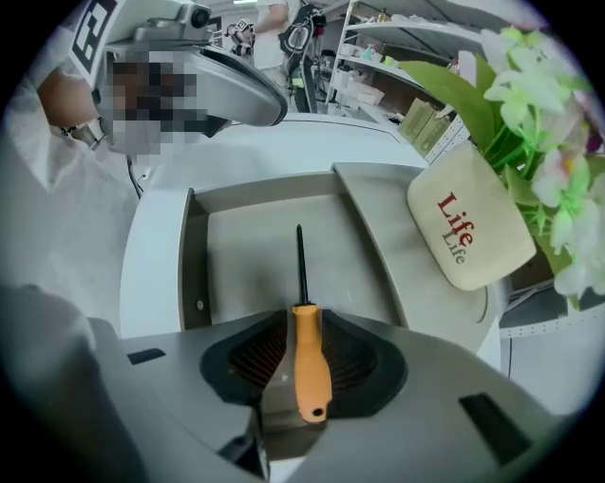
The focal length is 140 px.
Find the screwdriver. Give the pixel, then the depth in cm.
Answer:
(307,331), 9.8 cm

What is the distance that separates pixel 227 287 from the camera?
0.114m

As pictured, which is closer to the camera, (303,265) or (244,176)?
(303,265)

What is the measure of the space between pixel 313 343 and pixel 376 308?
67mm

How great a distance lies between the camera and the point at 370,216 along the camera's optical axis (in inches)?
4.22

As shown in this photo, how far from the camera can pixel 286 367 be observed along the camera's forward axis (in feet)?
0.309

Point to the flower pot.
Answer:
[468, 227]

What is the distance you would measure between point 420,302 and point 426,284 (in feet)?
0.055

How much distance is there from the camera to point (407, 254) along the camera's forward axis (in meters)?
0.097

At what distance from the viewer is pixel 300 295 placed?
120 millimetres

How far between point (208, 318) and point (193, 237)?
0.222 feet

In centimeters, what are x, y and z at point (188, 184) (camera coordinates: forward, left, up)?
(16.2, 15.9, 7.9)

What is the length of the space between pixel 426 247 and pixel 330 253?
89 millimetres

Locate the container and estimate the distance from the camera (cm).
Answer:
[195, 275], 9.6 cm

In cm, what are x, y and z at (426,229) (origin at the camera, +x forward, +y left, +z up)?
(9.9, -10.5, 1.0)

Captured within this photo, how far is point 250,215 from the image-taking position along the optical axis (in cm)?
14.4

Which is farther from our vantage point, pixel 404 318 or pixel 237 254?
pixel 237 254

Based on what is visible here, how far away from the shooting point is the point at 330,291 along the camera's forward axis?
0.407 feet

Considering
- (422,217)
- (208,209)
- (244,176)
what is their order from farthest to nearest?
(244,176) → (208,209) → (422,217)

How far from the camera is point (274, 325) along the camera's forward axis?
0.281 ft
